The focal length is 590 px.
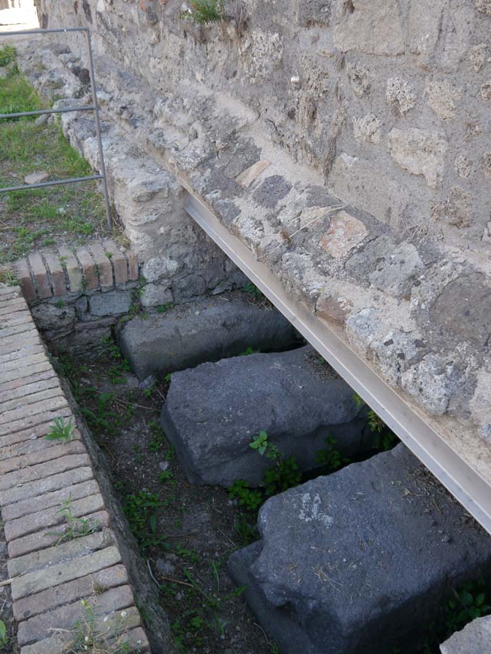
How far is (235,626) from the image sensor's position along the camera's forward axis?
253 centimetres

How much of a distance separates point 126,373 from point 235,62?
1.85 meters

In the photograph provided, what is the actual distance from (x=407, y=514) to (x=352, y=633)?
51 cm

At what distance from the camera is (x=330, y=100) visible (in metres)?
2.24

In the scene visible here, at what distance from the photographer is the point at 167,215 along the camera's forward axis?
11.3 ft

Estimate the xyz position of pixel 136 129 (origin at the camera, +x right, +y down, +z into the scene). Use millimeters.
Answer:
(-687, -1248, 3739)

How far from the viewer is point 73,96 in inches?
188

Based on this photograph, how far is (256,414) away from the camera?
298 centimetres

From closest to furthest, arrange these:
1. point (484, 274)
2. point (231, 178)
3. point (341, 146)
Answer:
point (484, 274) < point (341, 146) < point (231, 178)

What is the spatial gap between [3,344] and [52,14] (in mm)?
4671

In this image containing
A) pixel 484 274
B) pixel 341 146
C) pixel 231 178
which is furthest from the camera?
pixel 231 178

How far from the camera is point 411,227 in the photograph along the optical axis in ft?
6.55

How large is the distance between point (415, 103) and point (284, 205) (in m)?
0.74

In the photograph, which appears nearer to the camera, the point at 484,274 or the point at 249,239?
the point at 484,274

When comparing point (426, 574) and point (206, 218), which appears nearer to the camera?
point (426, 574)

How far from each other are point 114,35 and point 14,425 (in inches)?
124

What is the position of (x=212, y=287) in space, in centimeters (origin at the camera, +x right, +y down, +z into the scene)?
(-21, -26, 382)

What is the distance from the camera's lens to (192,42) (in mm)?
3166

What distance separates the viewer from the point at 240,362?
3.29m

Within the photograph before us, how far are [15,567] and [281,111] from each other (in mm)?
2025

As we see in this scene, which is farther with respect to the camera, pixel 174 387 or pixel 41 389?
pixel 174 387

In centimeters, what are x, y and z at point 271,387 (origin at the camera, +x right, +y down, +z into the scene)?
(14, 31, 310)

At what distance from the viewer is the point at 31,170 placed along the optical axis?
4.31 meters
